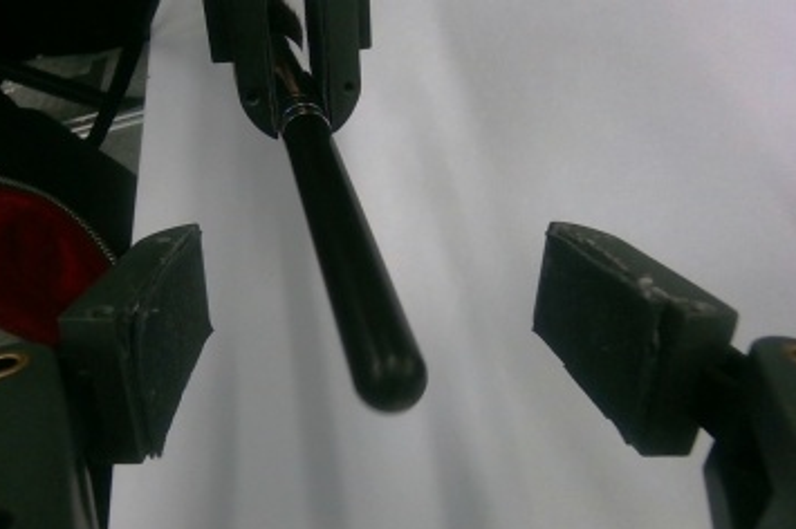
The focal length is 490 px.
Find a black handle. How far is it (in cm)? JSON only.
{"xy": [386, 364], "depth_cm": 7.1}
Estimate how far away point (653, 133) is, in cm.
20.5
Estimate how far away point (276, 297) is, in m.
0.204
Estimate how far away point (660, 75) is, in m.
0.219
